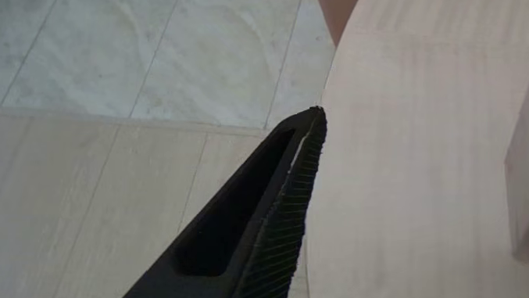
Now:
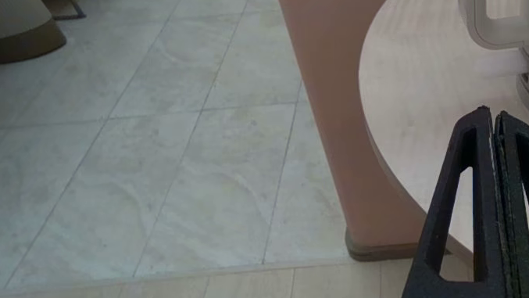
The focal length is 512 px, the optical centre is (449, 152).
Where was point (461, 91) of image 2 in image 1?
[483, 206]
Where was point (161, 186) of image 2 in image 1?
[161, 12]
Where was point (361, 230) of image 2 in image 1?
hidden
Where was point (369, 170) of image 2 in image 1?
hidden
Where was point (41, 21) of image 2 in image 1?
out of view
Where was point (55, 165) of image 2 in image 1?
out of view
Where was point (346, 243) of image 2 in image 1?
hidden
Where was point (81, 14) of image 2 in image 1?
out of view
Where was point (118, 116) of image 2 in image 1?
out of view
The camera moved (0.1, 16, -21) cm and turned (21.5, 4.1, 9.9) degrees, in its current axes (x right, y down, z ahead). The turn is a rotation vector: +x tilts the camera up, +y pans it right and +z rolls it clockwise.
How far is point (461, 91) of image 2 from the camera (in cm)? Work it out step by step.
In image 1: (483, 206)
Lens distortion: small
Without the rotation = (483, 206) rotated by (-21.5, -4.1, -9.9) degrees = (476, 413)
Shift in y = 413 - 91 = 322 px
Pixels from centre = 413 - 152 = 261 px
Depth = (focal length * move down - pixels from centre * move ahead) / shift = (512 * 16 - 261 * (-21)) / 322 = (8192 - (-5481)) / 322 = 13673 / 322 = 42.5 cm
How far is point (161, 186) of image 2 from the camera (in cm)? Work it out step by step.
In image 1: (161, 12)
Lens distortion: small
Without the rotation = (161, 12) rotated by (-21.5, -4.1, -9.9) degrees = (111, 261)
Shift in y = 261 - 186 = 75 px
Pixels from centre = 261 - 152 = 109 px
Depth = (focal length * move down - pixels from centre * move ahead) / shift = (512 * 16 - 109 * (-21)) / 75 = (8192 - (-2289)) / 75 = 10481 / 75 = 139.7 cm
